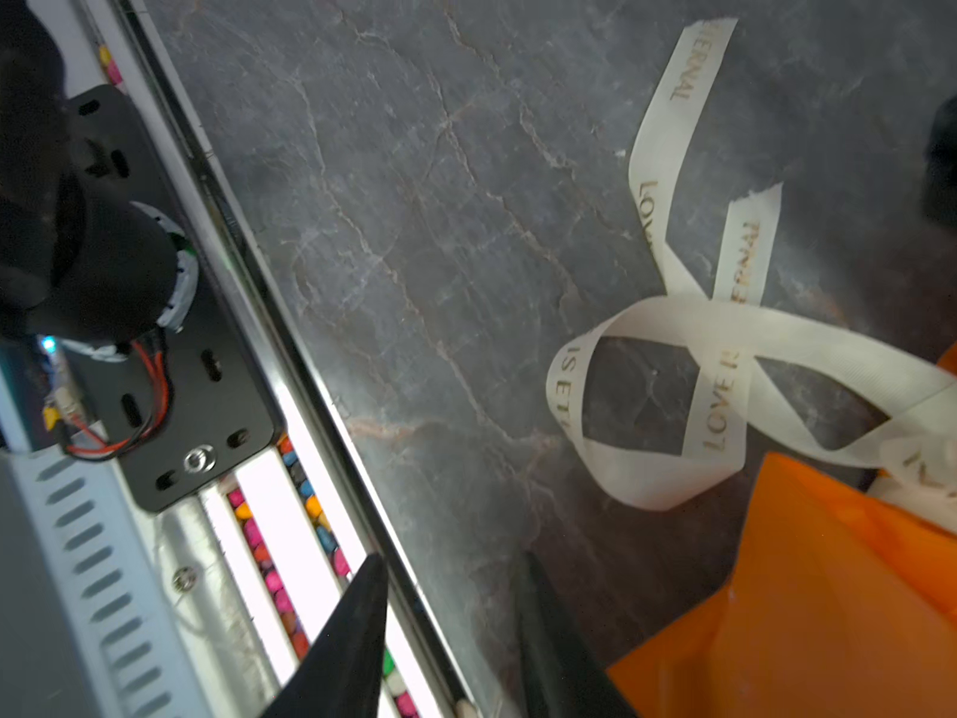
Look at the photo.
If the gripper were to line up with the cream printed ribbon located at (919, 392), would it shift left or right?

Right.

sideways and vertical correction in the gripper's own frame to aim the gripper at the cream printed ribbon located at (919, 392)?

236 millimetres to the right and 22 millimetres down.

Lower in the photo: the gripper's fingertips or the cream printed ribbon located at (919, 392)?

The gripper's fingertips.

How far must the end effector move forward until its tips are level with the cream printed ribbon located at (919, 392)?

105 millimetres.

